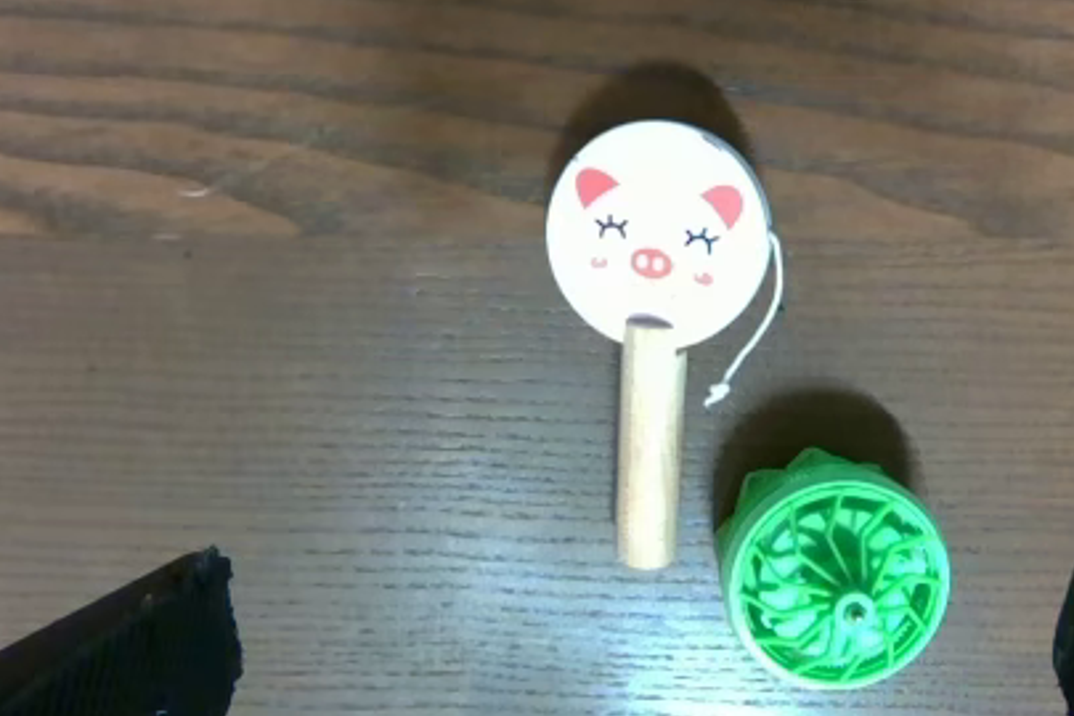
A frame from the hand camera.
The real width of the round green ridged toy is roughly five centimetres.
